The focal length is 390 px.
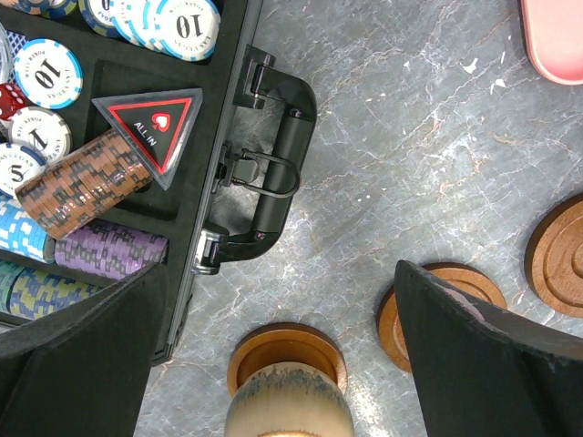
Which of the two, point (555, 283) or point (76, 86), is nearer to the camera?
point (76, 86)

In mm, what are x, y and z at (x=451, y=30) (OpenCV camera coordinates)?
(112, -132, 277)

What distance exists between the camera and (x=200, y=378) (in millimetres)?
368

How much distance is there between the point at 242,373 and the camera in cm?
35.0

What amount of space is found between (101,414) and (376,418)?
13.68 inches

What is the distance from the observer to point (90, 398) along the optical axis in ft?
0.291

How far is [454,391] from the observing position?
97mm

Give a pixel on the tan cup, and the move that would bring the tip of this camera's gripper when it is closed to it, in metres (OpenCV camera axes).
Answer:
[288,405], offset (0.002, 0.115, 0.131)

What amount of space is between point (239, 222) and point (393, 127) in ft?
0.461

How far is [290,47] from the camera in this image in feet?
0.920

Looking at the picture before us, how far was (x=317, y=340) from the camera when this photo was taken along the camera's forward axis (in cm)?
34.2

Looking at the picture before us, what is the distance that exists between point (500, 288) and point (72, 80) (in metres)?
0.358

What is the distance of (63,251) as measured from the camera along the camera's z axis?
0.254 meters

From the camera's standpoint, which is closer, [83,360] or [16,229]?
[83,360]

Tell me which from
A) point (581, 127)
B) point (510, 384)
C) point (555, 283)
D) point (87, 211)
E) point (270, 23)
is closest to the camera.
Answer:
point (510, 384)

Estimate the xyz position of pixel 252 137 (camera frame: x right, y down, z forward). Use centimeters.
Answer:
(-3.0, -6.1, 29.9)

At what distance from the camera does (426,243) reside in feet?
1.069

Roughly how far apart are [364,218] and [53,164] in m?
0.222
